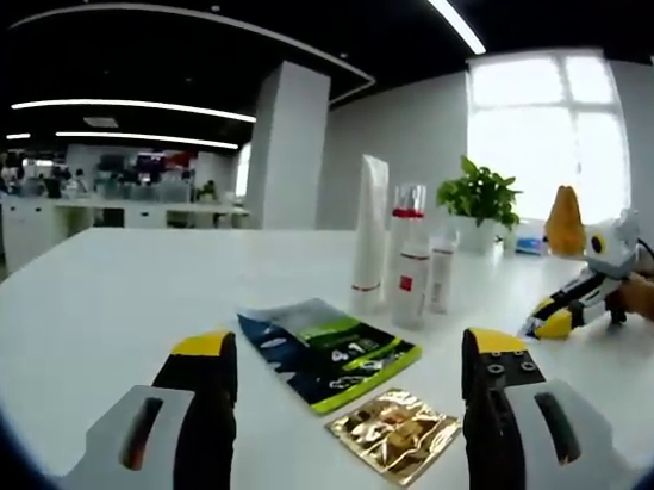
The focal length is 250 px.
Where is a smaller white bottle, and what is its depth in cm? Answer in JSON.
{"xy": [440, 267], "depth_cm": 30.2}
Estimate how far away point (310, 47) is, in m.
2.326
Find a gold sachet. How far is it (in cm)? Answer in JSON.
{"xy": [394, 433], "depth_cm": 10.6}
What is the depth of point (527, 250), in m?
0.848
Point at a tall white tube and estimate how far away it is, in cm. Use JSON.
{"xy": [369, 230], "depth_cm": 28.6}
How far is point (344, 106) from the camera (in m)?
3.622
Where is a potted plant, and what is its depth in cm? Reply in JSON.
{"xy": [475, 202], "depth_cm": 87.6}
